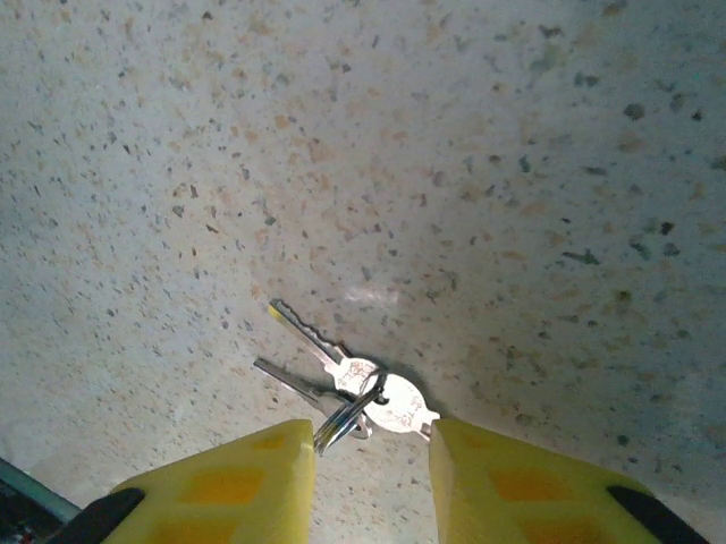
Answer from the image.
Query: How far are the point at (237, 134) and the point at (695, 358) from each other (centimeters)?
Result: 9.5 cm
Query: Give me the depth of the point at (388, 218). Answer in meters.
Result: 0.086 m
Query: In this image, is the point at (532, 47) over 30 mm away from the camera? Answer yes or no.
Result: yes
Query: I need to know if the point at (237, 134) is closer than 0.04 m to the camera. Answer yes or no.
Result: no
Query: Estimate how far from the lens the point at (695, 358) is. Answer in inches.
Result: 2.7 in
